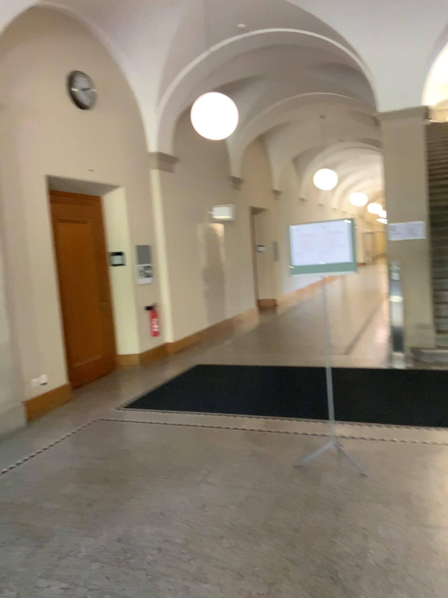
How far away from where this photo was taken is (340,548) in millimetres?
2674

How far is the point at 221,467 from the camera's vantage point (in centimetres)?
376

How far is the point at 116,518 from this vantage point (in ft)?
10.3

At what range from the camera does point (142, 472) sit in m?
3.77

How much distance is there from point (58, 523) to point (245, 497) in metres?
1.19

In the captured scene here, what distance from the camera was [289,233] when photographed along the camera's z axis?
144 inches

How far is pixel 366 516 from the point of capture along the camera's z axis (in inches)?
117

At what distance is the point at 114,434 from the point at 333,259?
8.37ft

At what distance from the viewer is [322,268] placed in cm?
368

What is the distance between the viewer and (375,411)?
4.67 m

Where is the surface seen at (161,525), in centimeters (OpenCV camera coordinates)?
(-37, 141, 302)

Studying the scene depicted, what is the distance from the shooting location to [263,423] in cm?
462

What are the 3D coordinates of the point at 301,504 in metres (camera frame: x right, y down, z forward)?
(0.49, 1.33, 3.14)

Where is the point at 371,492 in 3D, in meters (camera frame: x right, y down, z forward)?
(0.95, 1.29, 3.22)

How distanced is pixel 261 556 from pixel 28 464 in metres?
2.26
